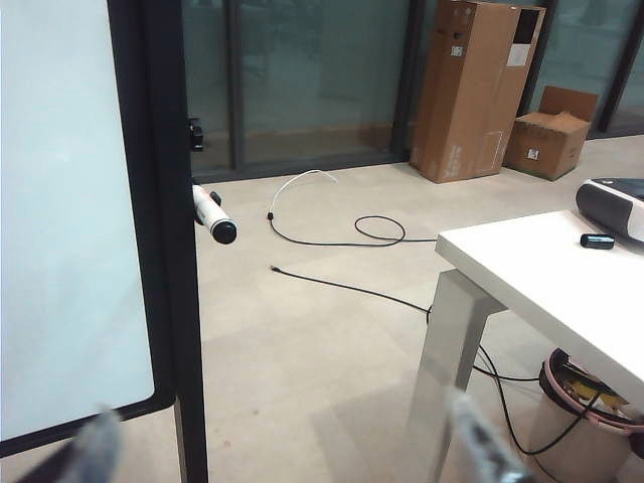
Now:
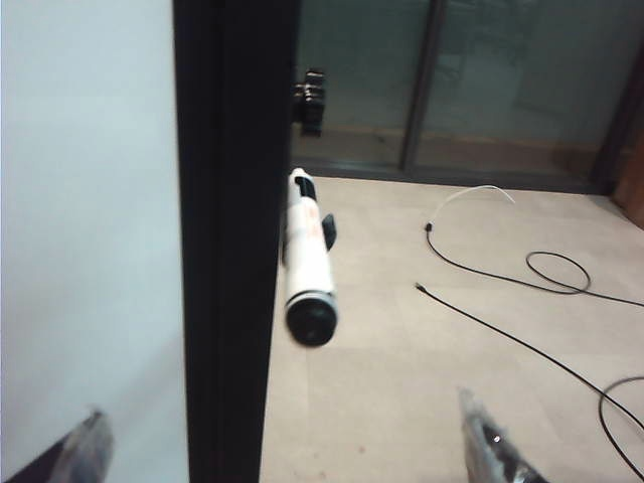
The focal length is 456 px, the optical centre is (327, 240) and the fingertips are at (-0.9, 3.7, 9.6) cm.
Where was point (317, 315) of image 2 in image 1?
[228, 227]
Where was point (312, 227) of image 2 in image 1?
[206, 197]
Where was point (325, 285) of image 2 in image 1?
[227, 216]
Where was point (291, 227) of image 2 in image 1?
[196, 199]
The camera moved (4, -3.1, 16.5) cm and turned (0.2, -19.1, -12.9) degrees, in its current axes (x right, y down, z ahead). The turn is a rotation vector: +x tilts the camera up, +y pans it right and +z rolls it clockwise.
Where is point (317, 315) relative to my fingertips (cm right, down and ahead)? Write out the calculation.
Same point in image 1: (228, 227)
Lens distortion: small
Without the rotation = (228, 227) rotated by (-0.2, 19.1, 12.9) degrees = (386, 224)
Disparity in y = 224 − 315 = -91 px
Pixels from centre = 224 − 240 = -16 px
Depth = (focal length × move down − pixels from centre × move ahead) ÷ disparity = (456 × (-3.1) − (-16) × 16.5) ÷ (-91) = (-1413.6 − (-264)) ÷ (-91) = -1149.6 ÷ (-91) = 12.6 cm
Right of the camera = (x − centre x) × depth ÷ focal length = (317 − 327) × 12.6 ÷ 456 = -0.3 cm
Down from the camera = (y − centre y) × depth ÷ focal length = (315 − 240) × 12.6 ÷ 456 = 2.1 cm
Offset = (right, down, depth) − fingertips = (-0.3, 2.1, 12.6) − (-0.9, 3.7, 9.6) = (0.6, -1.6, 3.0) cm
Between the fingers? no
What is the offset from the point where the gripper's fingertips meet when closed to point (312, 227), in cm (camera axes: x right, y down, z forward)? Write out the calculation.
Same point in image 1: (206, 197)
Lens distortion: small
Without the rotation = (206, 197) rotated by (-0.2, 19.1, 12.9) degrees = (372, 191)
Disparity in x = 372 − 312 = 60 px
Pixels from centre = 372 − 327 = 45 px
Depth = (focal length × move right − pixels from centre × move ahead) ÷ disparity = (456 × 4 − 45 × 16.5) ÷ 60 = (1824 − 742.5) ÷ 60 = 1081.5 ÷ 60 = 18.0 cm
Right of the camera = (x − centre x) × depth ÷ focal length = (312 − 327) × 18.0 ÷ 456 = -0.6 cm
Down from the camera = (y − centre y) × depth ÷ focal length = (227 − 240) × 18.0 ÷ 456 = -0.5 cm
Offset = (right, down, depth) − fingertips = (-0.6, -0.5, 18.0) − (-0.9, 3.7, 9.6) = (0.3, -4.2, 8.4) cm
Between the fingers? no
